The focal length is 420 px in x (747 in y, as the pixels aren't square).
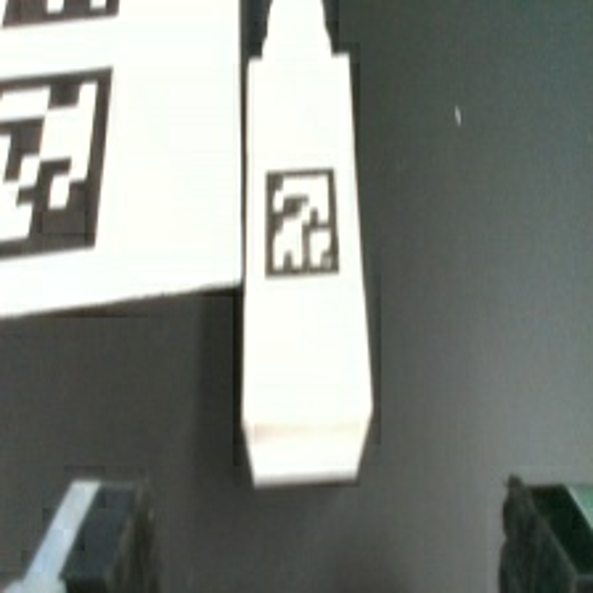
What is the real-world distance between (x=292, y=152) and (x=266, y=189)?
0.01m

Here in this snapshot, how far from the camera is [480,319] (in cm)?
14.0

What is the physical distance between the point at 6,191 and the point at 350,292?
5.02 inches

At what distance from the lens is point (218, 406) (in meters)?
0.13

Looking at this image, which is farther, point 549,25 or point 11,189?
point 549,25

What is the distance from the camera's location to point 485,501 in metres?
0.12

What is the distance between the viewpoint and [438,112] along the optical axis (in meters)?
0.17

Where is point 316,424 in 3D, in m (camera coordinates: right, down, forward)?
(0.004, 0.018, 0.100)

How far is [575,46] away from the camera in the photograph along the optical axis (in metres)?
0.18

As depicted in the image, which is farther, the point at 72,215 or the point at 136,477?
the point at 72,215

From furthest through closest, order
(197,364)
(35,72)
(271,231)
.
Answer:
(35,72) → (197,364) → (271,231)

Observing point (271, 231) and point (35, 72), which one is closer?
point (271, 231)

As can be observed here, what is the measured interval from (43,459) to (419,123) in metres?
0.14

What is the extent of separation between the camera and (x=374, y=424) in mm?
129

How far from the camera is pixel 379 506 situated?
122 mm

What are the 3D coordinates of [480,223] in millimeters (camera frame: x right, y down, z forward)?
(64, -14, 151)

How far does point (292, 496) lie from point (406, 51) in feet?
0.37

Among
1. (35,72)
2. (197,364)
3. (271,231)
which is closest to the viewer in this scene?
(271,231)

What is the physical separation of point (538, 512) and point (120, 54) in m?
0.17

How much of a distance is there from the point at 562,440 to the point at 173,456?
0.389 ft

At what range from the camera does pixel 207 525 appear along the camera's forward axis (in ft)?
0.40

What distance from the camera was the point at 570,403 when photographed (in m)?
0.13

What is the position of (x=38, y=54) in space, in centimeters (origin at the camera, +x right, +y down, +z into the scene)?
(-10.6, -5.4, 16.9)
